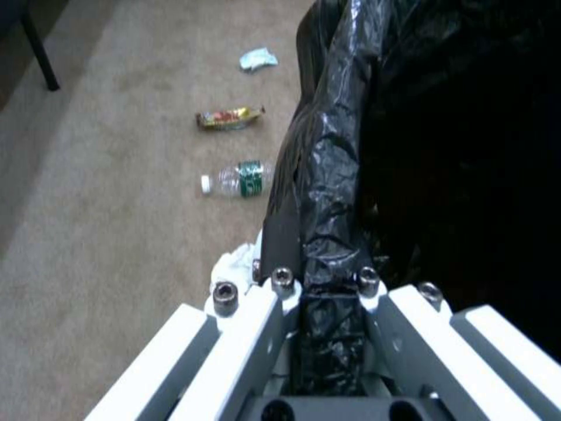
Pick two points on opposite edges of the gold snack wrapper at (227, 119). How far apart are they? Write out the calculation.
Real span ≈ 18.7 cm
Endpoints: (196, 123), (261, 115)
Span in the image = √((261 - 196)² + (123 - 115)²) = 65 px
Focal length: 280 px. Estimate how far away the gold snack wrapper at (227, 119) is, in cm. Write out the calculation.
Depth = focal length × real span / span in the image = 280 × 18.7 / 65 = 80.6 cm
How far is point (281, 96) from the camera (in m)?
0.950
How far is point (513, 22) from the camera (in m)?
0.164
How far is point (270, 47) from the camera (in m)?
1.100
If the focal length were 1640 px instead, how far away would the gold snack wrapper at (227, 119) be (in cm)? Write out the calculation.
Depth = focal length × real span / span in the image = 1640 × 18.7 / 65 = 471.8 cm
